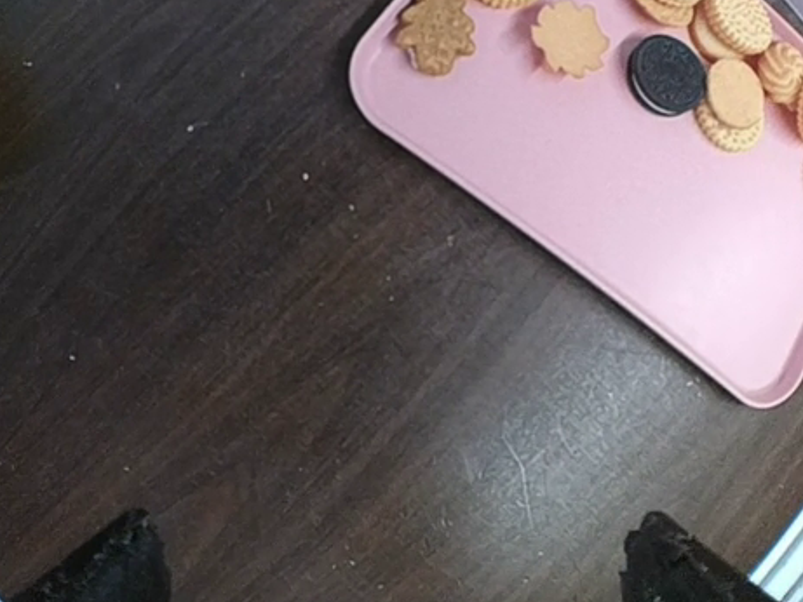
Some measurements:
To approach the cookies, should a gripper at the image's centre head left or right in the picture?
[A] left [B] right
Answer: B
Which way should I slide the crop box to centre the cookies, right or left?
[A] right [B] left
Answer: A
